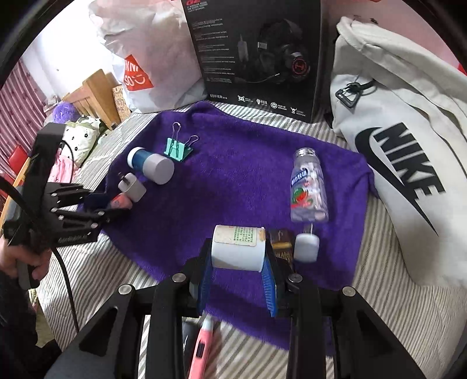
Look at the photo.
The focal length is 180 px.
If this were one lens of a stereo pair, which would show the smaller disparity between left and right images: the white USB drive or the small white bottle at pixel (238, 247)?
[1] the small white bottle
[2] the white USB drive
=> 2
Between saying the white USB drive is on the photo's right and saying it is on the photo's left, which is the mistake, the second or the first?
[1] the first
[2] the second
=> 2
